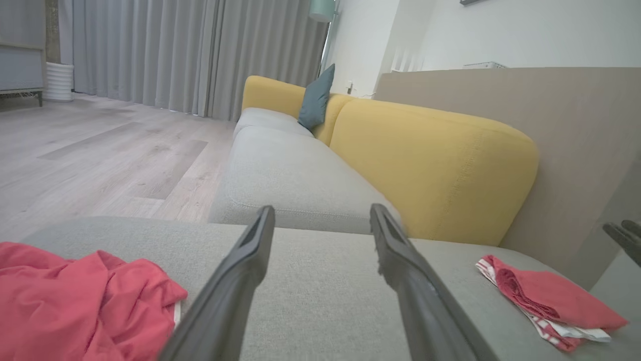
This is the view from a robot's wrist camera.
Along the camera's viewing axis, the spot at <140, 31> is 282.9 centimeters out.
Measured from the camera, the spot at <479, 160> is 65.1 centimeters away.
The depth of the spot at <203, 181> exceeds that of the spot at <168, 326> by 122.5 centimeters.
